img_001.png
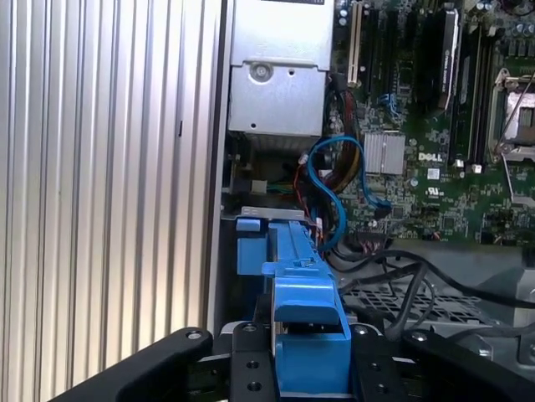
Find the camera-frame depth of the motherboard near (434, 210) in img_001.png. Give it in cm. Close to 36.3cm.
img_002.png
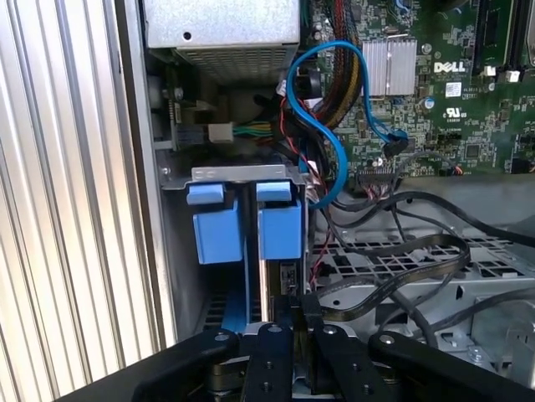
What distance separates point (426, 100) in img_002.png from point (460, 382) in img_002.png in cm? It comes to 24.4cm.
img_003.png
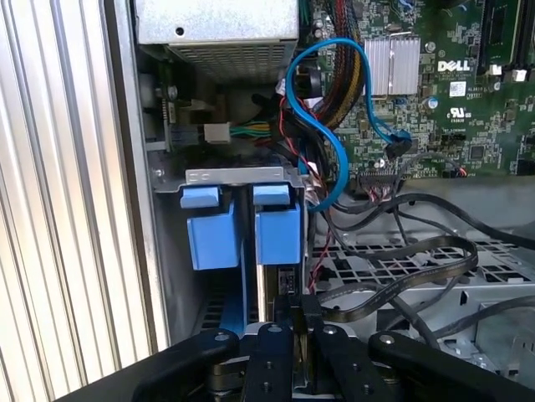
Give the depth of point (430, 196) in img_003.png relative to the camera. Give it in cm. The depth is 29.7cm.
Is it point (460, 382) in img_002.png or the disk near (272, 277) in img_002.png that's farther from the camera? The disk near (272, 277) in img_002.png, by depth.
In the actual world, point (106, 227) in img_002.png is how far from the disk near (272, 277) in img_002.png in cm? It comes to 22.5cm.
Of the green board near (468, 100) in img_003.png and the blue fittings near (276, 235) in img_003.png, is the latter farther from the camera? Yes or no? no
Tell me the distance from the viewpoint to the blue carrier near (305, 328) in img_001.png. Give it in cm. Looks like 10.7cm.
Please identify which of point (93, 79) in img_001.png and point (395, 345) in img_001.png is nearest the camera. Point (395, 345) in img_001.png sits closer.
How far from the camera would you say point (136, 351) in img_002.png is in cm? 36.4cm from the camera.
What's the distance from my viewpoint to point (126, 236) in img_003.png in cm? 32.4cm or so.
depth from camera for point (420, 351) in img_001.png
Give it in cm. Around 10.3cm.
